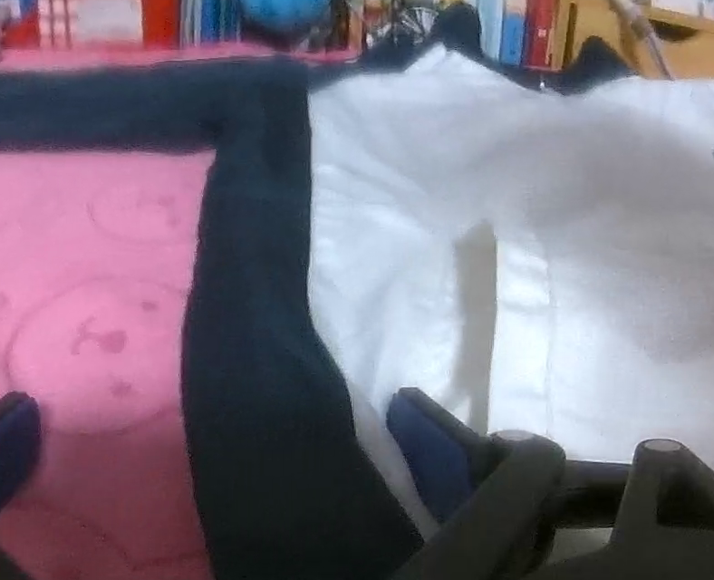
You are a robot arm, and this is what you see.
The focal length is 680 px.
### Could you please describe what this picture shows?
A white garment with dark sleeves lies spread on a pink cloth printed with animal faces, with dark gripper parts in the foreground and assorted colourful items in the background.

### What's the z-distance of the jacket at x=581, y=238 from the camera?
It's about 24.6 centimetres away.

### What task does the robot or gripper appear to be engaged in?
Apparently handling or folding clothing.

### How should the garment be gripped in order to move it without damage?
Gently, by an edge or fold.

